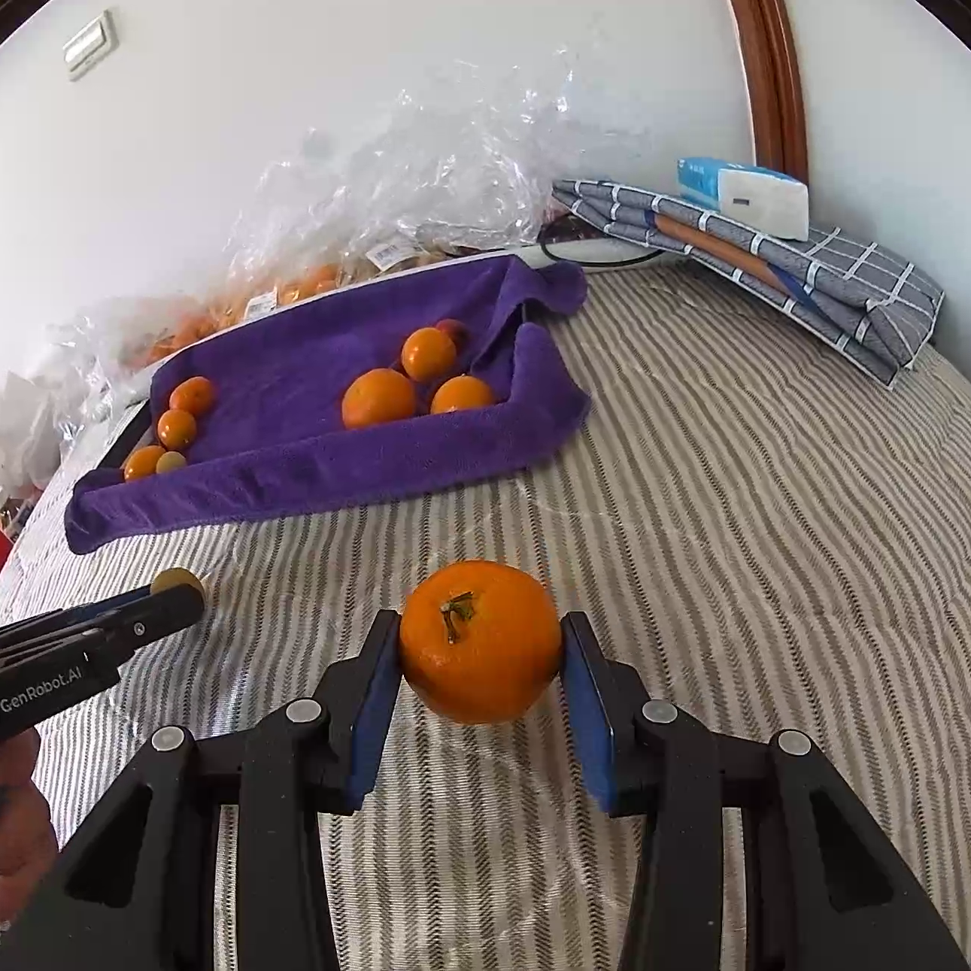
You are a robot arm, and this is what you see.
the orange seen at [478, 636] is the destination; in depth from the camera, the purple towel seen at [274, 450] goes closer
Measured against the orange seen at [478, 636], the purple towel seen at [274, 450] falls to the left in the image.
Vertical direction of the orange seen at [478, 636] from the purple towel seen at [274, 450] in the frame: down
